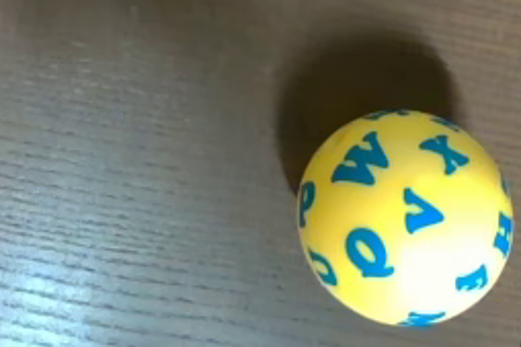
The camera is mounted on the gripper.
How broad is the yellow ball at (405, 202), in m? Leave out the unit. 0.061
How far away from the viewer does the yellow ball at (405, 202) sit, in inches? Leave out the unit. 7.2
